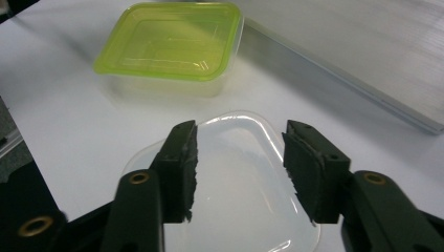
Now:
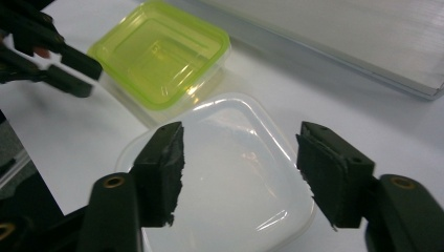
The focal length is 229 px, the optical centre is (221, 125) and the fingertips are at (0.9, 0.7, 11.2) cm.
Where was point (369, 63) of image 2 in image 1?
[380, 91]
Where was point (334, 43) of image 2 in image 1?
[346, 66]
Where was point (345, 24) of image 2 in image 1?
[358, 47]
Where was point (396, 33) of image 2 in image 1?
[409, 63]
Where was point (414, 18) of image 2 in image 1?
[428, 49]
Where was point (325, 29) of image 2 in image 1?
[338, 50]
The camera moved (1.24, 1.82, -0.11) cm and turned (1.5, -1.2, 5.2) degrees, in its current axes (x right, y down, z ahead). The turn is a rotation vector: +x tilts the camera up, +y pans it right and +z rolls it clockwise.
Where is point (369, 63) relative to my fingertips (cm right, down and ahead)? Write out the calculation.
Same point in image 1: (380, 91)
Lens distortion: small
With the camera's turn undone = (380, 91) rotated by (-1.5, 1.2, -5.2) degrees = (383, 82)
Parallax in y = 82 - 63 = 19 px
Pixels from centre = 82 - 125 = -43 px
Depth = (focal length × move down - pixels from centre × move ahead) / parallax = (229 × 1.82 - (-43) × (-0.11)) / 19 = (416.78 - 4.73) / 19 = 412.05 / 19 = 21.7 cm
Right of the camera ≈ 14.2 cm
Down from the camera ≈ -6.0 cm
Offset = (right, down, depth) - fingertips = (14.2, -6.0, 21.7) - (0.9, 0.7, 11.2) = (13.3, -6.7, 10.5) cm
Is that point where the fingertips would close? no
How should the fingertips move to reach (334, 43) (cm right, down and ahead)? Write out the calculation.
Same point in image 1: (346, 66)
Lens distortion: small
With the camera's turn undone = (346, 66) rotated by (-1.5, 1.2, -5.2) degrees = (346, 60)
Parallax in y = 60 - 43 = 17 px
Pixels from centre = 60 - 125 = -65 px
Depth = (focal length × move down - pixels from centre × move ahead) / parallax = (229 × 1.82 - (-65) × (-0.11)) / 17 = (416.78 - 7.15) / 17 = 409.63 / 17 = 24.1 cm
Right of the camera = (x - centre x) × depth / focal length = (334 - 221) × 24.1 / 229 = 11.9 cm
Down from the camera = (y - centre y) × depth / focal length = (43 - 125) × 24.1 / 229 = -8.6 cm
Offset = (right, down, depth) - fingertips = (11.9, -8.6, 24.1) - (0.9, 0.7, 11.2) = (11.0, -9.3, 12.9) cm
Is that point where the fingertips would close? no
